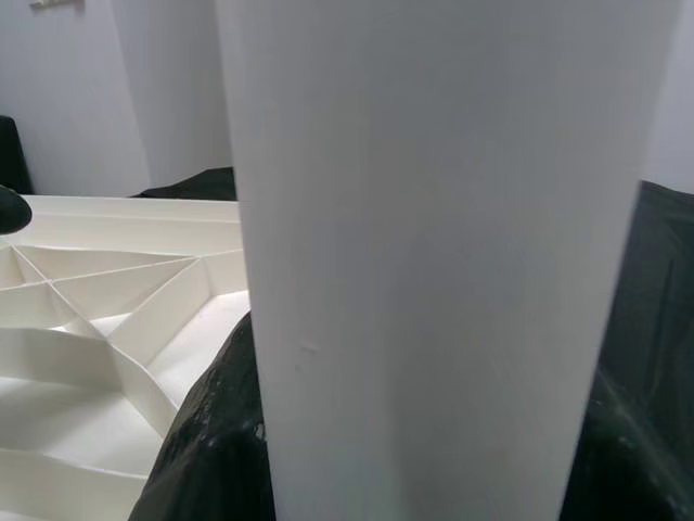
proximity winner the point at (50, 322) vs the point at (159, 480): the point at (159, 480)
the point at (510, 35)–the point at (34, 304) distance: 375 mm
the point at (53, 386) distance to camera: 268 mm
